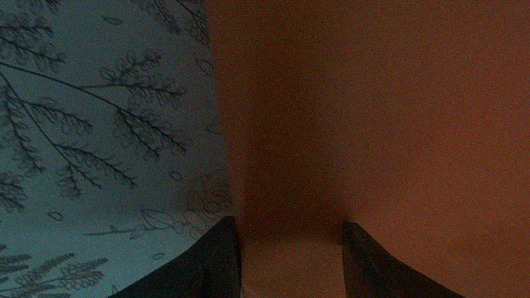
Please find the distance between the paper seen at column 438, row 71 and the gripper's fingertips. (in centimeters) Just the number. 7.6
